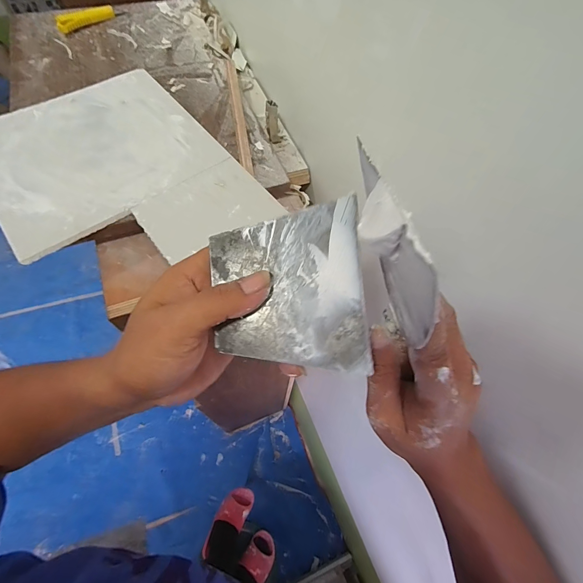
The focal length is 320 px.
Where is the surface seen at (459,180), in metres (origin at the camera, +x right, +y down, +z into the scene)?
(0.197, -0.130, 0.378)

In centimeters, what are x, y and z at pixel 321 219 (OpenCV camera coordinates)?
(1.9, -4.6, 20.4)

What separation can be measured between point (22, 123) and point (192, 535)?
1716 millimetres

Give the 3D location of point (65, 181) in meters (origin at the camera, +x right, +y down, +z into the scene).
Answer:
(-0.324, -0.158, 0.461)

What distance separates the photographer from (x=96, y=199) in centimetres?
44.9

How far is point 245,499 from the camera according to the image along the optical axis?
1.276 metres

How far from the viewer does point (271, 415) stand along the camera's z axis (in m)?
1.783

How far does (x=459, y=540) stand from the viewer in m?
0.279

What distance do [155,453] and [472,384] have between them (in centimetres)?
186.9

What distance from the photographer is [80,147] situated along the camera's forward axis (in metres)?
0.495

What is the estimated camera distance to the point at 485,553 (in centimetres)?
26.4

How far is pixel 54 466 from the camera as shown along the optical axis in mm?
1610

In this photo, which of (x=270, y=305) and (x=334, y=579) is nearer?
(x=270, y=305)

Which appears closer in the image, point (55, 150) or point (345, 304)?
point (345, 304)

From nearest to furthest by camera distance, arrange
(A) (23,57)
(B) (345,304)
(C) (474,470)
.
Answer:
(B) (345,304), (C) (474,470), (A) (23,57)

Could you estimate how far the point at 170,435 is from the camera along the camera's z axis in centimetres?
171.7

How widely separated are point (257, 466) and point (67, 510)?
0.931 meters

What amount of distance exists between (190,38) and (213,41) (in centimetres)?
4.9

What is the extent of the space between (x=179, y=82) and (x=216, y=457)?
1640 millimetres

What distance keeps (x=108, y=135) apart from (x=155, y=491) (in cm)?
172.3

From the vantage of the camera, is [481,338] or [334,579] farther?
[334,579]

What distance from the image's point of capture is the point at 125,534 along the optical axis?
4.821ft

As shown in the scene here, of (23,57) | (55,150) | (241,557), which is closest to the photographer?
(55,150)
